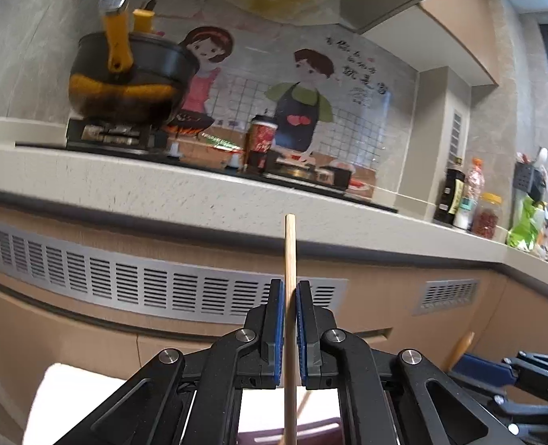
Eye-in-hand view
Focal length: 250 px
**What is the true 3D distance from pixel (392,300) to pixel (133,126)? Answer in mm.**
Approx. 586mm

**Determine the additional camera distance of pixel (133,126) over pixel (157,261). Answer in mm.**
Approx. 145mm

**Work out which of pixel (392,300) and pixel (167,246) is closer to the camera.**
Pixel (167,246)

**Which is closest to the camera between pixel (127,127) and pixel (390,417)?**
Pixel (390,417)

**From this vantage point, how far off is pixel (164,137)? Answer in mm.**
Approx. 567mm

